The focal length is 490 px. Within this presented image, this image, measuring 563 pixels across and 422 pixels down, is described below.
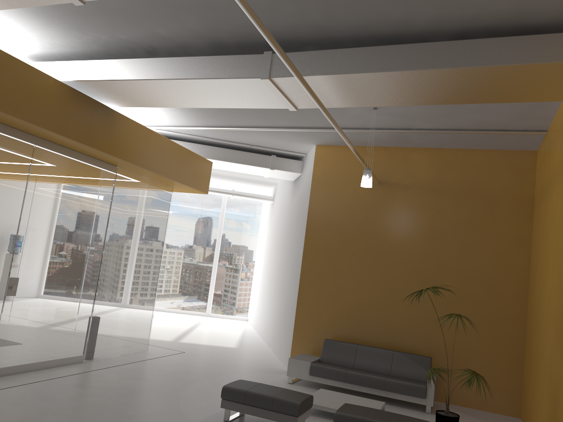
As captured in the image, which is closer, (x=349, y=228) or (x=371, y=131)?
(x=371, y=131)

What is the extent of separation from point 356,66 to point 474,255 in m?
4.84

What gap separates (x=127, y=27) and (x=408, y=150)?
220 inches

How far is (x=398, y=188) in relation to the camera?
9.21 metres

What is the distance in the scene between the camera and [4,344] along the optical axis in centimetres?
657

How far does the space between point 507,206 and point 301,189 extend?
425 cm

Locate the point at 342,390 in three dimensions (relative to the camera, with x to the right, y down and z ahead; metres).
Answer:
(1.04, 3.06, 8.32)

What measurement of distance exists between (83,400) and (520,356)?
22.0ft

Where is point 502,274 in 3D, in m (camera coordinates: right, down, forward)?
(3.79, 1.09, 8.36)

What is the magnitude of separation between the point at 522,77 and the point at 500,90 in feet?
1.21

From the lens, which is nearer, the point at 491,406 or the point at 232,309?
the point at 491,406

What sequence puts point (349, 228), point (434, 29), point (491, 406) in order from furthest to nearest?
point (349, 228) → point (491, 406) → point (434, 29)

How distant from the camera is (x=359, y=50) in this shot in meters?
5.22

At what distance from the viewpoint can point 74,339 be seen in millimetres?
7749

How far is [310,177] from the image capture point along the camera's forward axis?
9967 millimetres

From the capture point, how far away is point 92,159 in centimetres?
782

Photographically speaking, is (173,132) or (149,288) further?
(173,132)

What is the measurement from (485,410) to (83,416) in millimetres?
6302

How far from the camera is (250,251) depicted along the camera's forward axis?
1758 centimetres

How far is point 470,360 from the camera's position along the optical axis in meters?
8.31

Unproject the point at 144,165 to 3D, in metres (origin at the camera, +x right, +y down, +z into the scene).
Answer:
(-2.32, -0.78, 8.26)

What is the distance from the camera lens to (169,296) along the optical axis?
16948 millimetres

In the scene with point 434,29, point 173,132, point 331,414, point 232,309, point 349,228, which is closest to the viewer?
point 434,29
